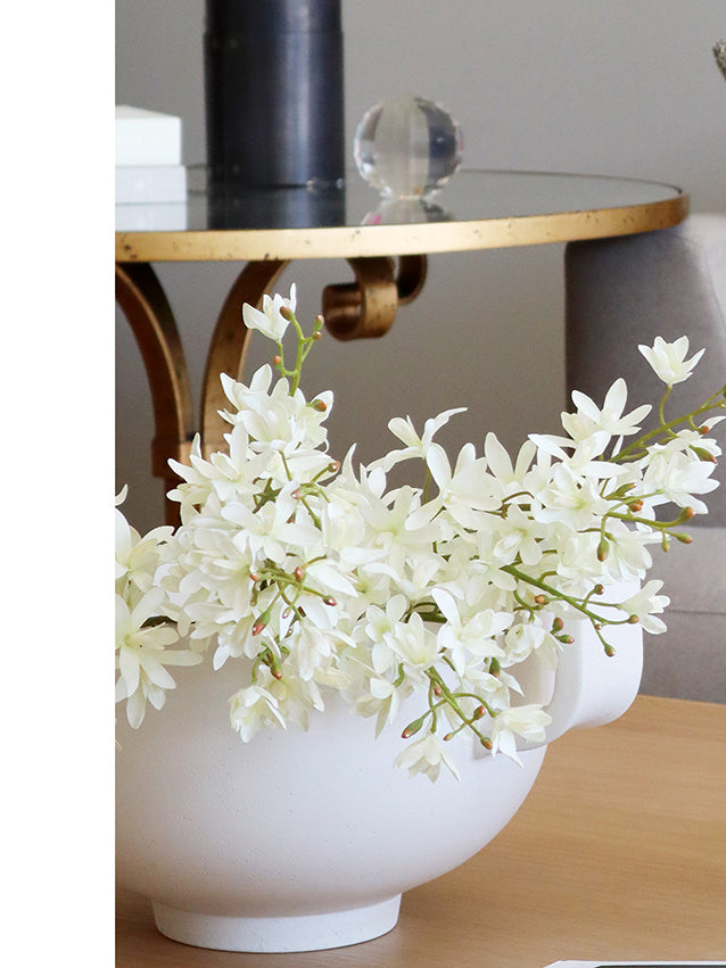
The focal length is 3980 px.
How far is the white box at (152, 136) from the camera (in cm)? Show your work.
Edges: (115, 136), (181, 136)
True size ≈ 5.7 cm
Size in the image = 181 − 115 = 66 px
Distance from the camera = focal length × true size ÷ size in the image = 3980 × 5.7 ÷ 66 = 343.7 cm
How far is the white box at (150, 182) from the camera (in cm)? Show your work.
Edges: (114, 186), (187, 184)
True size ≈ 6.1 cm
Size in the image = √((187 − 114)² + (186 − 184)²) = 73 px
Distance from the camera = focal length × true size ÷ size in the image = 3980 × 6.1 ÷ 73 = 332.6 cm
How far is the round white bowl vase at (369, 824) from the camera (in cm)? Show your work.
Edges: (114, 758), (634, 698)
True size ≈ 22.6 cm
Size in the image = √((634 − 114)² + (758 − 698)²) = 523 px
Distance from the camera = focal length × true size ÷ size in the image = 3980 × 22.6 ÷ 523 = 172.0 cm
